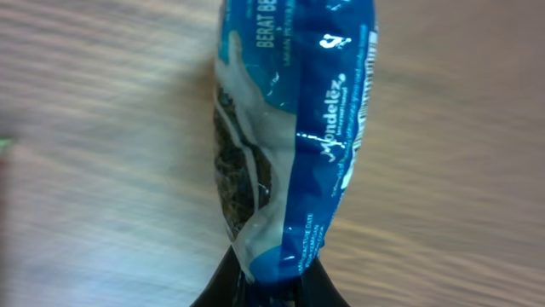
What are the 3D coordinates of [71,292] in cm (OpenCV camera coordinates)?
(-12.4, 8.7, 17.1)

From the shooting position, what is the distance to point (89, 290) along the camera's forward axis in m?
0.173

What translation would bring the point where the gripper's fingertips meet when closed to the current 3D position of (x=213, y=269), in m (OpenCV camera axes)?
(-0.038, 0.044, 0.091)

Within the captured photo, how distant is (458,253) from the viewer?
225 millimetres

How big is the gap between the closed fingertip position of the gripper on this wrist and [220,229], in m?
0.095

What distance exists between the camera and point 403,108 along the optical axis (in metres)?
0.195

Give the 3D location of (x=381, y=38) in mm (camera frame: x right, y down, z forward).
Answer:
(75, -76, 184)

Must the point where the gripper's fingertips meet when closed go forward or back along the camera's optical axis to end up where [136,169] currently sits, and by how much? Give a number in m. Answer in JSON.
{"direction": "forward", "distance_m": 0.072}

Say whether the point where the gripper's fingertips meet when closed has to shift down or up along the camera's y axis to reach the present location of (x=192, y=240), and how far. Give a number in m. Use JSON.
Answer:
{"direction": "down", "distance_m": 0.023}

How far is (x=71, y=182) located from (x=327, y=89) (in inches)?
6.68

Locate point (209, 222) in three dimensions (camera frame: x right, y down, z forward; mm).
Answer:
(-40, 46, 181)

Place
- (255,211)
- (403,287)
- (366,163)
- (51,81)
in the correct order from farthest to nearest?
(403,287), (366,163), (51,81), (255,211)

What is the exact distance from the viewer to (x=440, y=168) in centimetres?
20.9

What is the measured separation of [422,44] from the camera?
190mm

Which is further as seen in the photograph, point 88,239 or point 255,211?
point 88,239

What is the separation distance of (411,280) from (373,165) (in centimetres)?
10.4

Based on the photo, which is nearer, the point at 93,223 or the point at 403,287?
the point at 93,223

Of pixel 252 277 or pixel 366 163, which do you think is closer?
pixel 252 277

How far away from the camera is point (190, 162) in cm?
17.3

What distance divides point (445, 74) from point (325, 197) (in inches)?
7.52

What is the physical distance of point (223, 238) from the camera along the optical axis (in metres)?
0.184

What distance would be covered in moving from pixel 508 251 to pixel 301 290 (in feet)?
0.888

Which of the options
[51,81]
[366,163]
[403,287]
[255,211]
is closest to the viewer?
[255,211]

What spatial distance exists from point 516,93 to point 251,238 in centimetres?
25.5

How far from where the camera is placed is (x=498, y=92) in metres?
0.208

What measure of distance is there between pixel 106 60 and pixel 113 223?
0.097m

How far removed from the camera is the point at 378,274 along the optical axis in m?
0.213
